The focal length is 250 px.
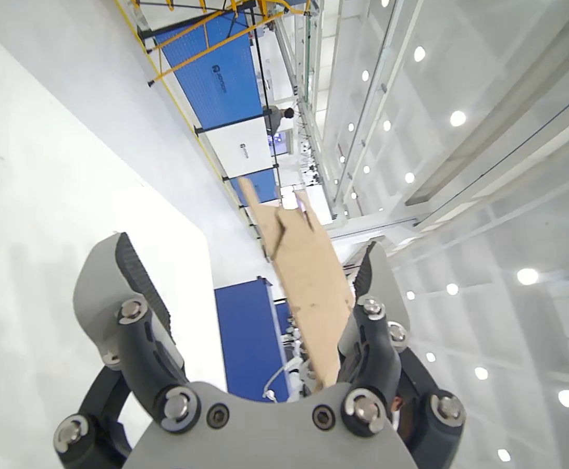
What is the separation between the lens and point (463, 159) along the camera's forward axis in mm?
4178

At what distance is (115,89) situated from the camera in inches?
65.76

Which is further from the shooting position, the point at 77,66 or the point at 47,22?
the point at 77,66

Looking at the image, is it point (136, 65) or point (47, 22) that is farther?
point (136, 65)

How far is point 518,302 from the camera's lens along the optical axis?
145.96 inches

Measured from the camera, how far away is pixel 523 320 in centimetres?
365.9

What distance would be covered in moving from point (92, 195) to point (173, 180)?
7.353 feet

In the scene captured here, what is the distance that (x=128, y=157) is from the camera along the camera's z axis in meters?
1.668

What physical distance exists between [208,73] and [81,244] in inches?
128.49

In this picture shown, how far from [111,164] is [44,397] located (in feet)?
1.108

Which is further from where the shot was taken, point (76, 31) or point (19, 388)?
point (76, 31)

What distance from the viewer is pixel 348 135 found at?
6631 millimetres

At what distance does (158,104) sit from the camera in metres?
2.406

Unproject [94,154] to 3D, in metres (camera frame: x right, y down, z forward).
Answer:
(-0.287, -0.121, 0.354)

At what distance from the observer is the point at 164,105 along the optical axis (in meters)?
2.589

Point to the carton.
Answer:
[304,275]

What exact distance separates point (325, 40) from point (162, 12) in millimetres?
4640

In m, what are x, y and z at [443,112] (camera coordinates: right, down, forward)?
(2.450, -1.879, 3.910)
